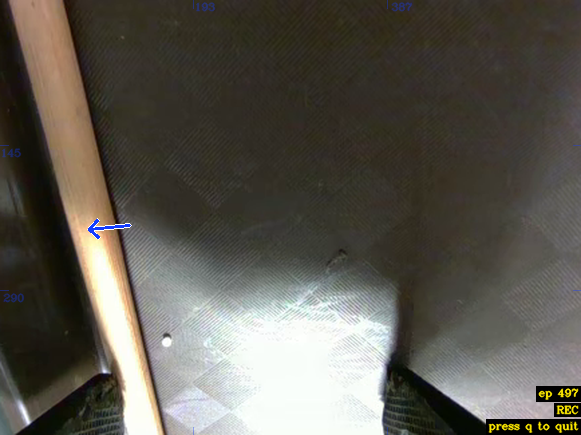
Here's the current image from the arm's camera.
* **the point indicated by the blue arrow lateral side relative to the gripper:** left
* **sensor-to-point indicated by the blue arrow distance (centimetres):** 7.9
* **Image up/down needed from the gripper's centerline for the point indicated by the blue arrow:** up
